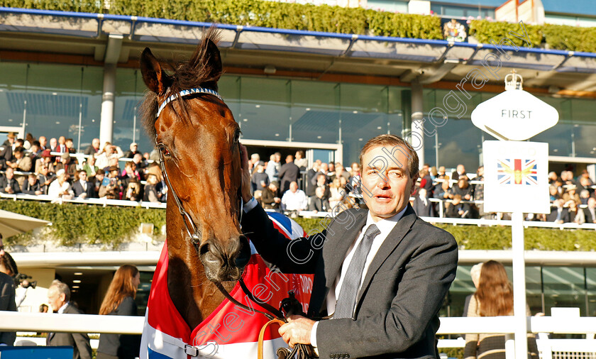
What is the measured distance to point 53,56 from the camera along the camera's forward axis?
49.9 feet

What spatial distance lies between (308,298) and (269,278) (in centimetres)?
55

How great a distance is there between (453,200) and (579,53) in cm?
719

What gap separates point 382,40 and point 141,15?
632cm

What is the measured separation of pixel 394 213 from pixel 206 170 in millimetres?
689

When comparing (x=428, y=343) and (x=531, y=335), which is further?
(x=531, y=335)

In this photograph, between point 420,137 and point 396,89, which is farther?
point 396,89

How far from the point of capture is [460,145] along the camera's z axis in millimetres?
15781

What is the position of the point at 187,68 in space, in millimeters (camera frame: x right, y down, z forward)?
(-463, -466, 2348)

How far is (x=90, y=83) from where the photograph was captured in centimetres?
1538

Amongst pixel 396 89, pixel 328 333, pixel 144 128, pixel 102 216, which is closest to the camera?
pixel 328 333

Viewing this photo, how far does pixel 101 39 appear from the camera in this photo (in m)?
14.4

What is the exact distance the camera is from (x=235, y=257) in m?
1.87

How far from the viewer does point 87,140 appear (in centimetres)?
1483

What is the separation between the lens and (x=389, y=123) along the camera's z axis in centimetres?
1698

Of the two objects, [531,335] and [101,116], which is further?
[101,116]

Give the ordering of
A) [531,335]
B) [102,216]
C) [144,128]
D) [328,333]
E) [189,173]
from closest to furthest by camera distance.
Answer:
[328,333] → [189,173] → [144,128] → [531,335] → [102,216]

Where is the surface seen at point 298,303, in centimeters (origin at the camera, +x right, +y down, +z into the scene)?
(0, 44, 198)

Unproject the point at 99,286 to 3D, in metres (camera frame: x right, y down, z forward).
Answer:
(-5.01, 2.70, 14.13)

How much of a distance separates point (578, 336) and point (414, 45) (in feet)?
27.3

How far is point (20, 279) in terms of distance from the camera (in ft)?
31.8

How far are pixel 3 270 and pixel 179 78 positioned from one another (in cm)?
380

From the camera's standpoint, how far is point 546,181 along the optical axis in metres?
3.04
